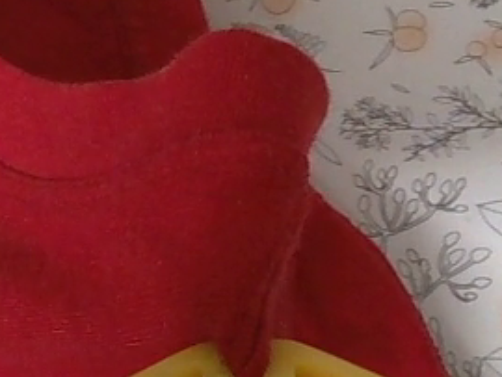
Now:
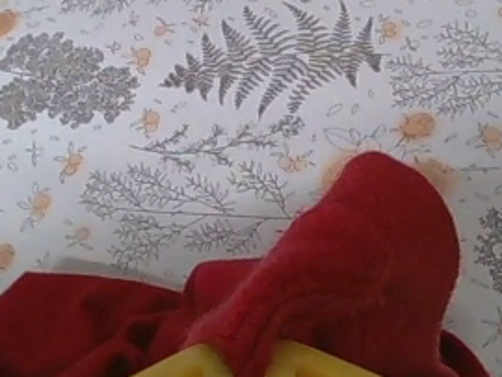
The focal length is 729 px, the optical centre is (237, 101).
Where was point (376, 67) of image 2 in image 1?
out of view
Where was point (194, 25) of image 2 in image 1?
out of view
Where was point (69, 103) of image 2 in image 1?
out of view
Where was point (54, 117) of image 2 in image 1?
out of view
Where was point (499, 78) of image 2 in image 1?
out of view
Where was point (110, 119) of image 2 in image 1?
out of view
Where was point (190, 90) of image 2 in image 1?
out of view
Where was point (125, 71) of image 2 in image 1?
out of view
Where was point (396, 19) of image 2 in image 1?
out of view
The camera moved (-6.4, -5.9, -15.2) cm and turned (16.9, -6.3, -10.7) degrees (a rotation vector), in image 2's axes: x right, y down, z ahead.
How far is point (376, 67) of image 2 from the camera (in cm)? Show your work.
In image 1: out of view, so can't triangulate
Depth ≈ 49.5 cm
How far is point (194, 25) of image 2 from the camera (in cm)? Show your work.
In image 1: out of view, so can't triangulate
Depth ≈ 55.5 cm
